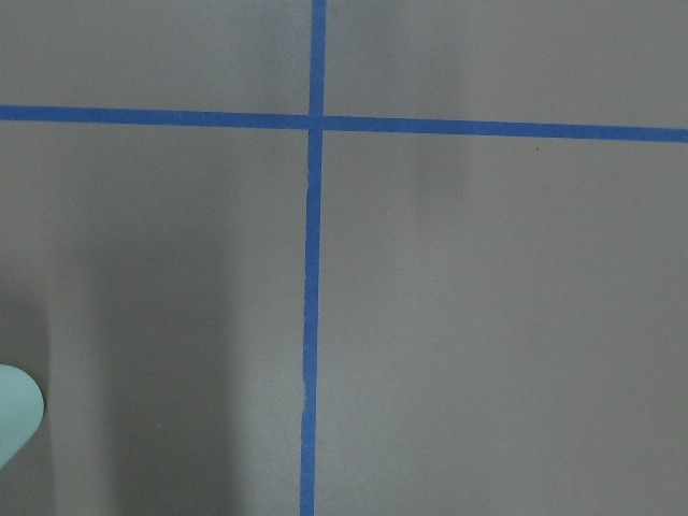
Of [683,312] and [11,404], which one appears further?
[683,312]

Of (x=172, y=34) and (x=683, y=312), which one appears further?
(x=683, y=312)

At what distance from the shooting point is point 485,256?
359 mm

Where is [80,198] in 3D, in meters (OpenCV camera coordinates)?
(-0.179, -0.039, 0.336)

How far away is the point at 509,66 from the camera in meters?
0.36

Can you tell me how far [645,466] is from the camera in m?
0.37

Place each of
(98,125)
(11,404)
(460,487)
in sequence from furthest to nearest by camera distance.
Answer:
(460,487) > (98,125) > (11,404)

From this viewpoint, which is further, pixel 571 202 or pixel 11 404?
pixel 571 202

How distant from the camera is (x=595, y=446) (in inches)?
14.47

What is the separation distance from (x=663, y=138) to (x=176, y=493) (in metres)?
0.43

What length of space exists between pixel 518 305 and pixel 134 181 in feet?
0.94

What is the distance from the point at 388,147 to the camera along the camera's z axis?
13.84 inches

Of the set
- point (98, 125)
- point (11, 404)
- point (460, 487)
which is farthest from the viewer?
point (460, 487)

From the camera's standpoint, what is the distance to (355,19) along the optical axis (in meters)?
0.35

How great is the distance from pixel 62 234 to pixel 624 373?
413 millimetres

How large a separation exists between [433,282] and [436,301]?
14 millimetres

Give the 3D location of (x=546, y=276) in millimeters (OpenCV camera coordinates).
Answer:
(148, 15, 362)

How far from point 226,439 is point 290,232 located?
0.499 feet

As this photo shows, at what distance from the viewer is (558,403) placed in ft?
1.20

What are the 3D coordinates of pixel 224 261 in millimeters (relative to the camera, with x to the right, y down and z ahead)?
(-84, 4, 345)

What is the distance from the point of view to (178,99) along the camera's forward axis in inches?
13.38

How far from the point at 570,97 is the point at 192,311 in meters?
0.31

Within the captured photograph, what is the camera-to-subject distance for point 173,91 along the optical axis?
0.34 metres
